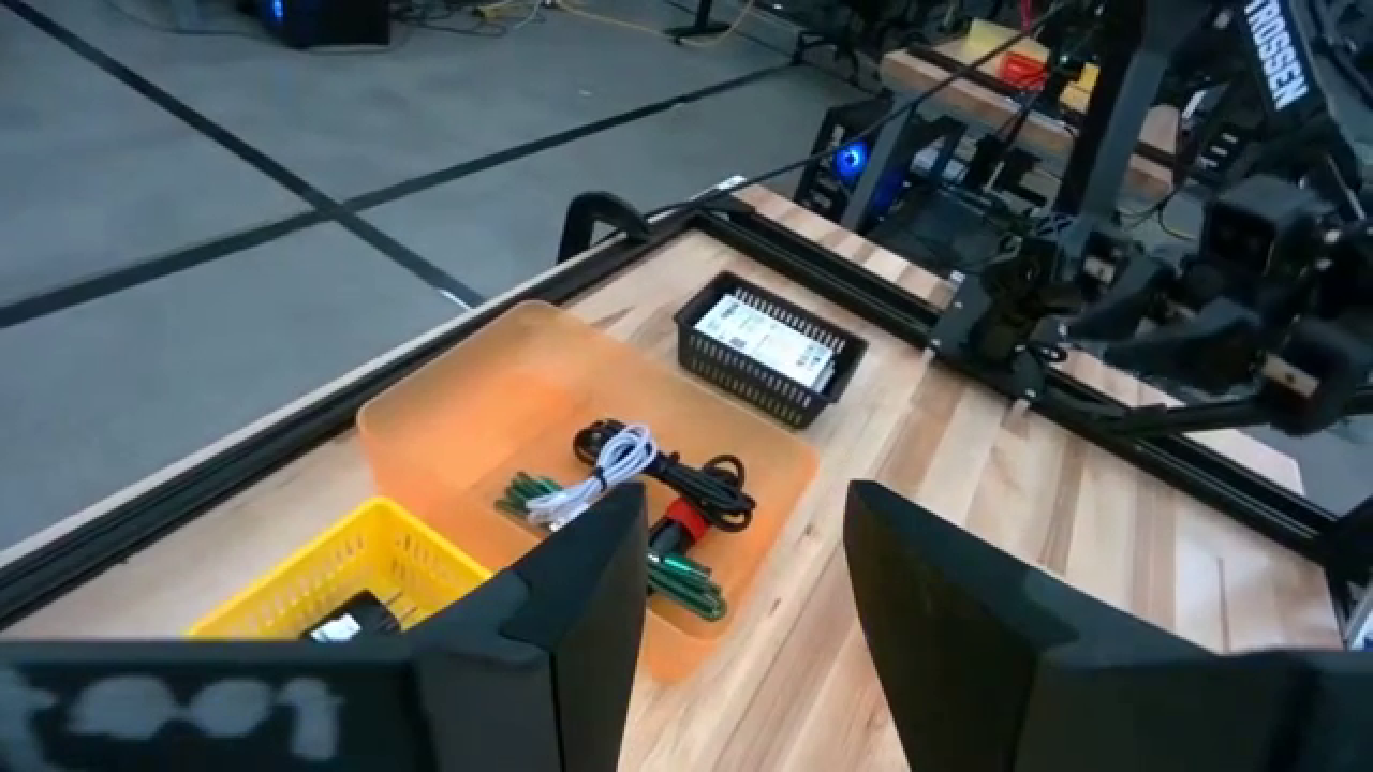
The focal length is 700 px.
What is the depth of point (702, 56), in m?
4.219
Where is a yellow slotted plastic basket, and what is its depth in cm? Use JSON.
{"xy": [378, 554], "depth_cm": 39.1}
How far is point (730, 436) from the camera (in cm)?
52.2
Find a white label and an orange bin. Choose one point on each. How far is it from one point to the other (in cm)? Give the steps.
White label: pixel (736, 322), depth: about 64.2 cm
Orange bin: pixel (479, 419), depth: about 52.0 cm
Offset across the image: about 21.7 cm
Depth offset = 64.2 - 52.0 = 12.2 cm
Straight-line distance = sqrt(offset across the image^2 + depth offset^2) = sqrt(21.7^2 + 12.2^2) = 24.9 cm
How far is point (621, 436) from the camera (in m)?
0.483
